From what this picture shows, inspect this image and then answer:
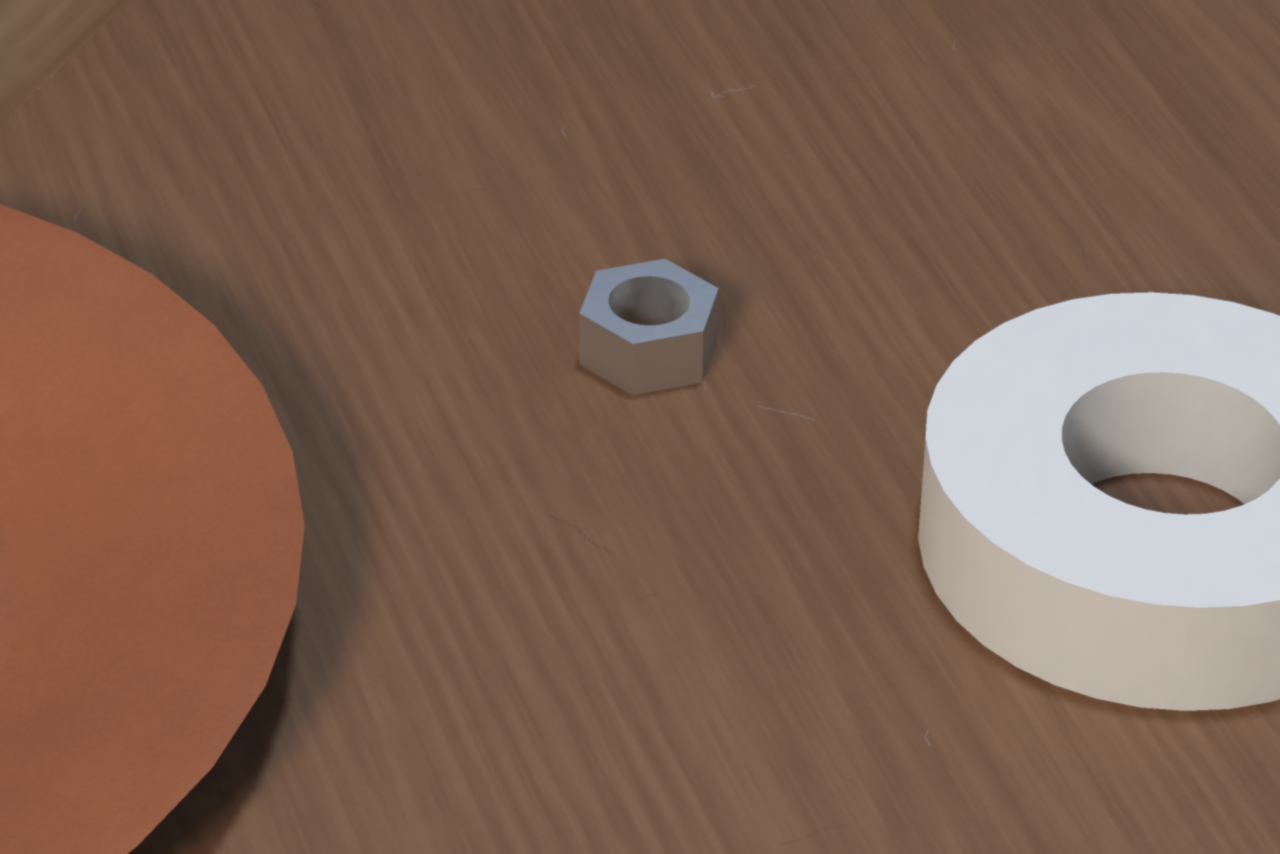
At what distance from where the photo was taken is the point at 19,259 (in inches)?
21.82

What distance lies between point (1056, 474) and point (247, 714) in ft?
0.385

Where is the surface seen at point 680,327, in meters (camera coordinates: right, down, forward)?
(0.006, -0.015, 0.550)

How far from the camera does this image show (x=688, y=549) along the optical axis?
1.726 feet

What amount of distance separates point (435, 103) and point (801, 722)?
0.161m

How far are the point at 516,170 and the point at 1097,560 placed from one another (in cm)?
14.6

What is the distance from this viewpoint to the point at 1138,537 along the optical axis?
19.67 inches

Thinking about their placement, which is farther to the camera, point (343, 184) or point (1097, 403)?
point (343, 184)

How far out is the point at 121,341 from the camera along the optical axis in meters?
0.540

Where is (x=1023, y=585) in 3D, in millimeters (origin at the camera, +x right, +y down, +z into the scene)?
(52, 22, 498)

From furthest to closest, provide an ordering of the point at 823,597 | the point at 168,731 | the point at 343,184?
the point at 343,184
the point at 823,597
the point at 168,731

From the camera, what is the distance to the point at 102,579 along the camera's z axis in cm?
50.6

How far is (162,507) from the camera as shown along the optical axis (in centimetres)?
51.4

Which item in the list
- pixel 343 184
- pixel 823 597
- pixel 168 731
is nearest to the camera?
pixel 168 731

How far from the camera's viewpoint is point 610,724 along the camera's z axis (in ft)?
1.632

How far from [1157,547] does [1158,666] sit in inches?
0.64

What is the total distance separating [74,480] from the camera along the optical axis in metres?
0.523

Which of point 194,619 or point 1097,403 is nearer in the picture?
point 194,619

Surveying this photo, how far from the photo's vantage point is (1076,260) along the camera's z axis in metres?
0.582

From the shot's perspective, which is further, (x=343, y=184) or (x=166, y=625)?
(x=343, y=184)

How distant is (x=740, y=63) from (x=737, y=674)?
0.505 ft

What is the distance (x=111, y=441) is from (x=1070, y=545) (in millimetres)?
139

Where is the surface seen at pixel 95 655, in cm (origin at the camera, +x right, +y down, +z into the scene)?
(-7.4, 3.1, 49.3)
